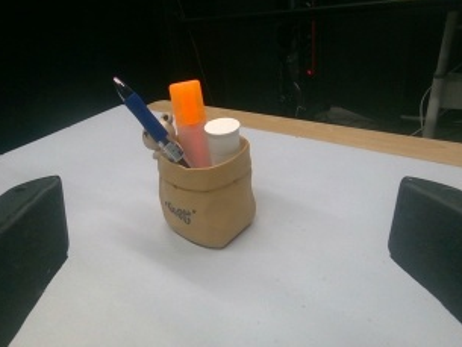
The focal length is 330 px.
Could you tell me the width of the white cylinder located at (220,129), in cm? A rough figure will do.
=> roughly 2 cm
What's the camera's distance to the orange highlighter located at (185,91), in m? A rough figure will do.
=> roughly 0.27 m
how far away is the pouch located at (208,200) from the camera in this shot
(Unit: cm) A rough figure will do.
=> roughly 25 cm
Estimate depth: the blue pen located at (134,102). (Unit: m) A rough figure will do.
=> roughly 0.23 m
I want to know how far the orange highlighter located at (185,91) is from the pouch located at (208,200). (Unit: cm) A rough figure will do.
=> roughly 9 cm
